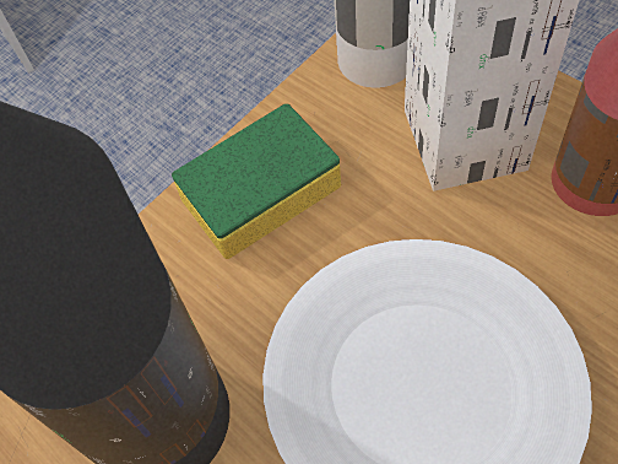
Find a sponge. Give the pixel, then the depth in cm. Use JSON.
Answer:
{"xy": [258, 179], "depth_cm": 49.8}

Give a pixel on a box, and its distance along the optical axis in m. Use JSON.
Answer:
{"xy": [487, 46], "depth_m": 0.410}

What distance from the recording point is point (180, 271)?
50.7 cm

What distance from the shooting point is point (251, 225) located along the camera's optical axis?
0.493 metres

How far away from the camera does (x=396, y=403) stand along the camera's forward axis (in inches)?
17.64

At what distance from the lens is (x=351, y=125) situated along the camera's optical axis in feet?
1.829

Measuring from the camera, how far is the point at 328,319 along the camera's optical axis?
0.471 metres

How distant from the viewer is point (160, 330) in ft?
1.018

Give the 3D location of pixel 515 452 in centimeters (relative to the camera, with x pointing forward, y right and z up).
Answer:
(42.5, 11.2, -12.0)

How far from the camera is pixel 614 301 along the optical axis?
1.558 ft

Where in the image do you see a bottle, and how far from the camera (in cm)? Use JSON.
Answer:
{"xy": [27, 260], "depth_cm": 22.8}

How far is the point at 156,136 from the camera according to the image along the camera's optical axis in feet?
4.579

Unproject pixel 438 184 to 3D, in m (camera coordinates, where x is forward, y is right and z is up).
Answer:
(0.518, 0.086, 0.032)

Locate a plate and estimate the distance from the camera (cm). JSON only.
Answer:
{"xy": [427, 388], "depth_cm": 45.1}

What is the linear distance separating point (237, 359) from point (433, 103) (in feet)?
0.649

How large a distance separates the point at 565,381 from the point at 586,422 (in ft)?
0.083

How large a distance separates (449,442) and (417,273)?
10.4 cm
